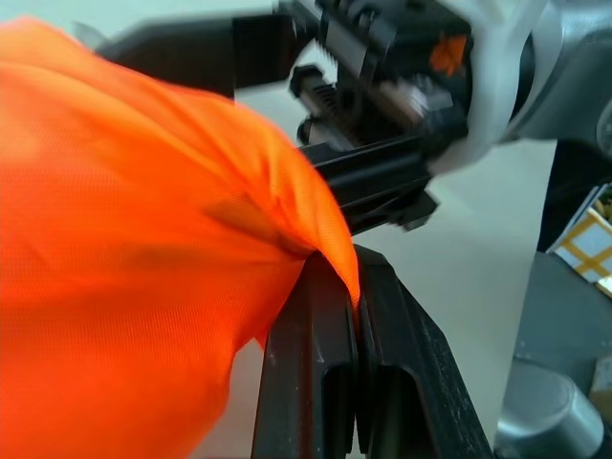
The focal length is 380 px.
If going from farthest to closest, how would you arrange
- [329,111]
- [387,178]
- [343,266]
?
[329,111] → [387,178] → [343,266]

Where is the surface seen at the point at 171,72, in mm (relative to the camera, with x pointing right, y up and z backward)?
(-41, 48, -114)

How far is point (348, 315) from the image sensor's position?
6.6cm

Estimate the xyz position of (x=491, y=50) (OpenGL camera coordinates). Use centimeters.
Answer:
(5.2, 5.1, -10.4)

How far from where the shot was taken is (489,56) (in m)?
0.105

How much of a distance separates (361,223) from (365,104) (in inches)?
1.42

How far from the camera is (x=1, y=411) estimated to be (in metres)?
0.075

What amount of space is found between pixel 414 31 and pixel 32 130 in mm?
90

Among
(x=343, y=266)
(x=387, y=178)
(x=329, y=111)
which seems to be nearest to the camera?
(x=343, y=266)

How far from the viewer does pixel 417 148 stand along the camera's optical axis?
0.326 feet

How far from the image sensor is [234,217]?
8.4cm

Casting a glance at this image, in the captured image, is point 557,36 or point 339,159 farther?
point 557,36

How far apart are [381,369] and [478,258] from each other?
0.627 ft

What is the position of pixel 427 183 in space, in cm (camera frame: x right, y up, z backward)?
(3.4, 1.3, -10.5)

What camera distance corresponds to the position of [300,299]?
71mm

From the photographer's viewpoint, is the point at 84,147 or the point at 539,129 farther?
the point at 539,129

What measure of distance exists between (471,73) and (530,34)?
0.026 m

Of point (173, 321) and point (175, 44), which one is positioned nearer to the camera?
point (173, 321)

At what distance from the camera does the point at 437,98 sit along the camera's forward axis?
3.92 inches

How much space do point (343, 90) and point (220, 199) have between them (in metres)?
0.062

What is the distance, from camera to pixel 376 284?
73 mm

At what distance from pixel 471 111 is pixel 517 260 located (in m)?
0.163

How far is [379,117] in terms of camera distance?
0.113 m
